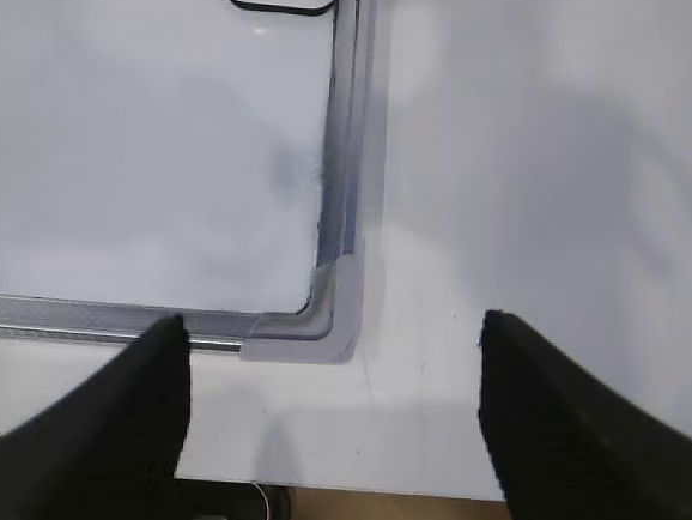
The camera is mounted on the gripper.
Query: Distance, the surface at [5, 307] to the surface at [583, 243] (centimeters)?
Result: Roughly 25.8 cm
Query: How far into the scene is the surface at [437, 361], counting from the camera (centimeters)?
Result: Roughly 26.4 cm
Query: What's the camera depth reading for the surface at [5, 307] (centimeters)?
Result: Roughly 25.1 cm
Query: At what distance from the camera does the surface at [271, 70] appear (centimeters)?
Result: Roughly 28.2 cm
